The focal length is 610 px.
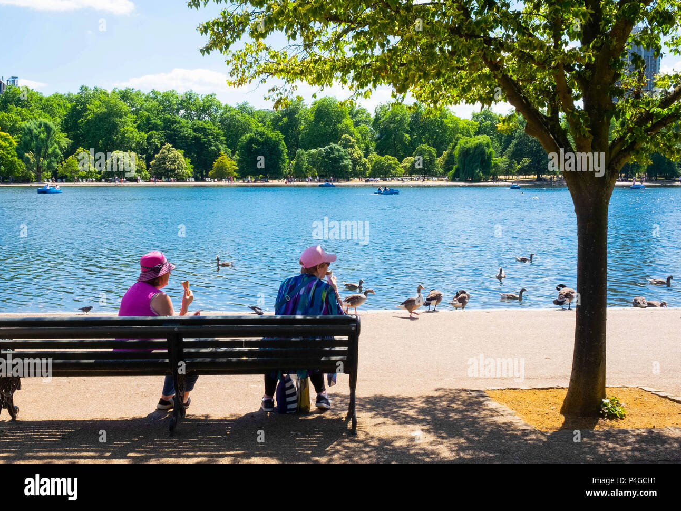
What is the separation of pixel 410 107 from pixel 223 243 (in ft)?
103

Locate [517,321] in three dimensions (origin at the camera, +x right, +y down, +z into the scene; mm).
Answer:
(3389, 1263, 11773)

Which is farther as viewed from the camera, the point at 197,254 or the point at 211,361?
the point at 197,254

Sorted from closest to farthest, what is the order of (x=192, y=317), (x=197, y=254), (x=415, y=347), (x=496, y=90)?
(x=192, y=317) → (x=496, y=90) → (x=415, y=347) → (x=197, y=254)

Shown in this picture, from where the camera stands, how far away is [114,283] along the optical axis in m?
23.9

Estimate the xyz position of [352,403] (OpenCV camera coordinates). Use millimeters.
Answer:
(104, 1294, 5387)

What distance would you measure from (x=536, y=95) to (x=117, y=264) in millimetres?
25533

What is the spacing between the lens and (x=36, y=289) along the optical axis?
74.0ft

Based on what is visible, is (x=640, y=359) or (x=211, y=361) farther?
(x=640, y=359)

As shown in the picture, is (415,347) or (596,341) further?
(415,347)

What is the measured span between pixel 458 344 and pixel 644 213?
64.5 metres

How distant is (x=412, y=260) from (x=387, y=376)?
23.7m

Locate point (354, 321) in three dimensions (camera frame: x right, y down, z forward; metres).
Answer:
(0.13, 0.59, 5.45)

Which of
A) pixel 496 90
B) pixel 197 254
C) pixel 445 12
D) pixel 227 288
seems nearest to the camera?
pixel 445 12

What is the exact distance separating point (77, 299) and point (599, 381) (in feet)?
60.2

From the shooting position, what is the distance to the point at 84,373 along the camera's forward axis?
5.41 meters

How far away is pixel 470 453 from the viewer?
4.83 metres

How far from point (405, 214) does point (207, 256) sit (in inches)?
1445

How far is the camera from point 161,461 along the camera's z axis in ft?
15.1

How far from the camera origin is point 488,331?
10.8 meters

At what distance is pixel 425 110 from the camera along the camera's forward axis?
9.39 meters

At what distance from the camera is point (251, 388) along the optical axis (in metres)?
6.97

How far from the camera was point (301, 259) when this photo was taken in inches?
243
